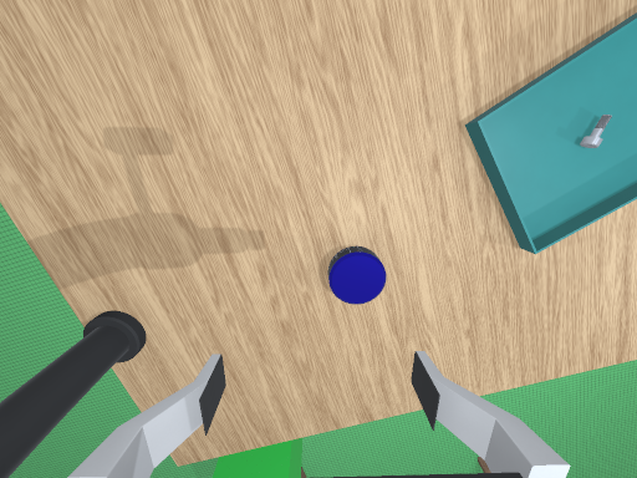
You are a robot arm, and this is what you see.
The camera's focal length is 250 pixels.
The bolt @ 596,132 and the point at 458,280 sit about 262 mm from each other.
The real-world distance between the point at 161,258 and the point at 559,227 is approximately 610 mm.
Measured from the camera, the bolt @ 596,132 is 330 mm away.
